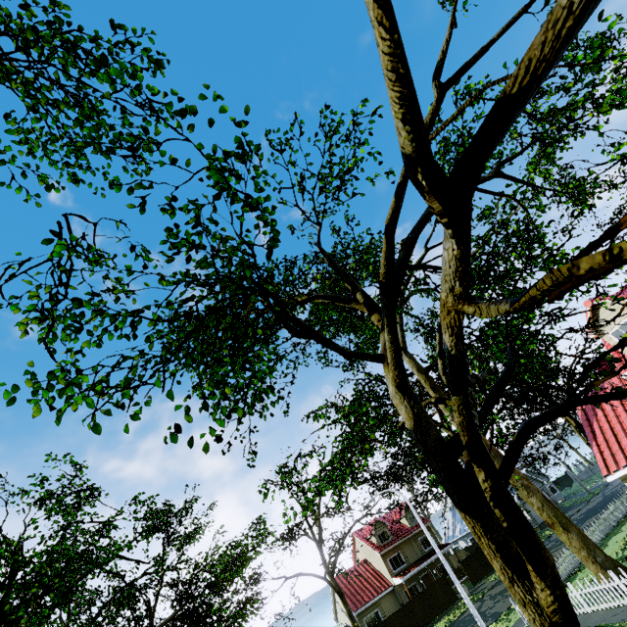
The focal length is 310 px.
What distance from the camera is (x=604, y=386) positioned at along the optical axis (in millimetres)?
18281

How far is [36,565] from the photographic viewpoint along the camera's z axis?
758 centimetres

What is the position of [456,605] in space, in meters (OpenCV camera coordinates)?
(12.86, 26.38, 28.28)

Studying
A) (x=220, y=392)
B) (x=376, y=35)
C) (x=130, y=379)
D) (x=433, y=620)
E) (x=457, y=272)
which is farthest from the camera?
(x=433, y=620)

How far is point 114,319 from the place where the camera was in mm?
4105

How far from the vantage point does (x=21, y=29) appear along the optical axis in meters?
9.03

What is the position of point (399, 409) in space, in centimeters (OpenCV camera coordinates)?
(119, 133, 436)

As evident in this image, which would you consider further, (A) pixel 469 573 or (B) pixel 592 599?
(A) pixel 469 573

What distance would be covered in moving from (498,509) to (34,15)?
1456 centimetres

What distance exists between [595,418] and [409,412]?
68.3 ft

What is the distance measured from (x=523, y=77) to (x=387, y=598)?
45.9 m

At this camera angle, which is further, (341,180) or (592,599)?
(592,599)

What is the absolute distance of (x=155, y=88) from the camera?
3246 mm

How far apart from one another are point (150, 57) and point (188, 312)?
9986mm

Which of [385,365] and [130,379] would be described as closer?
[130,379]

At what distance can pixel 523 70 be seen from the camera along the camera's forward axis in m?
1.08

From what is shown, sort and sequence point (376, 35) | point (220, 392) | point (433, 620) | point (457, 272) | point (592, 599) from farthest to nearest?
point (433, 620) > point (592, 599) > point (220, 392) > point (457, 272) > point (376, 35)

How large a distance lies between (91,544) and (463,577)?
4078 centimetres

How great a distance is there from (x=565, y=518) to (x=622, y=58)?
20.2 meters

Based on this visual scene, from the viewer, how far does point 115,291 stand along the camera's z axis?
151 inches

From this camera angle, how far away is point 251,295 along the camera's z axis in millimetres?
4488

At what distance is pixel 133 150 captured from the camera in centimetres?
367

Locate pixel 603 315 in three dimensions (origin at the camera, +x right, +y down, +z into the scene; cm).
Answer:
(1394, 12, 1505)
